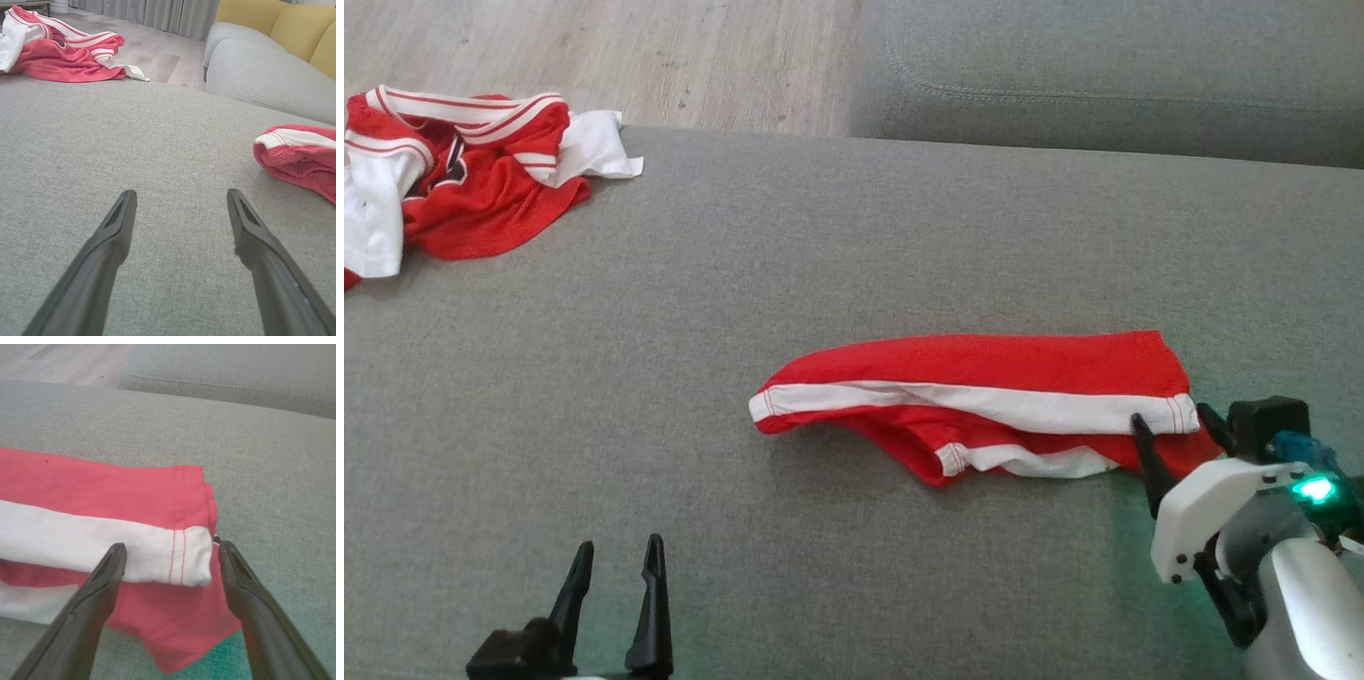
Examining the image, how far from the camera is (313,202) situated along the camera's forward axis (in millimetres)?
217

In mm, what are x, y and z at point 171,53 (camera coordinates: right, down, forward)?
(44, -1165, 2345)

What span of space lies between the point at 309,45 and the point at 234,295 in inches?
73.23

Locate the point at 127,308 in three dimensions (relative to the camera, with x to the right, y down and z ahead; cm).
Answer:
(-2.5, 8.6, 13.5)

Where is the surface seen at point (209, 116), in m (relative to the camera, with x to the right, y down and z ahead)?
(0.060, -0.074, 0.327)

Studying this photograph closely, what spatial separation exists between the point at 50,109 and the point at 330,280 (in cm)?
32.8

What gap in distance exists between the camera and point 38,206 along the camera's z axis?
174 mm

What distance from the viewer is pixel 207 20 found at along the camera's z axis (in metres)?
3.282

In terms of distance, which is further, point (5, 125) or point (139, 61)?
point (139, 61)

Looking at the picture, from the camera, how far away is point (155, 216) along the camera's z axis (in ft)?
0.594

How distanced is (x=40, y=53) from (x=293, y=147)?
366mm

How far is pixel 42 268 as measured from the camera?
145 mm

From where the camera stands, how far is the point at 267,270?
6.5 cm

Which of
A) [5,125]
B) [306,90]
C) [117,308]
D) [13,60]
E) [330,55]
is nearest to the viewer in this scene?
[117,308]

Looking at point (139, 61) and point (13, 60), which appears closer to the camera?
point (13, 60)

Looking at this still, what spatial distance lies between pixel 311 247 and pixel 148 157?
16.8 centimetres

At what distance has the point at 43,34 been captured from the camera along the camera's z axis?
14.59 inches

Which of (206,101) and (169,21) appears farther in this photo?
(169,21)

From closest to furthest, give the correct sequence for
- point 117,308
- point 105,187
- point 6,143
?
point 117,308, point 105,187, point 6,143

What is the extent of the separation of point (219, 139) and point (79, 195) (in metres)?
0.172

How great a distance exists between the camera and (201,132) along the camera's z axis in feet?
0.938

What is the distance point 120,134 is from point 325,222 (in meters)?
0.223

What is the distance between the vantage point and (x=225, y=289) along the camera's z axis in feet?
0.486
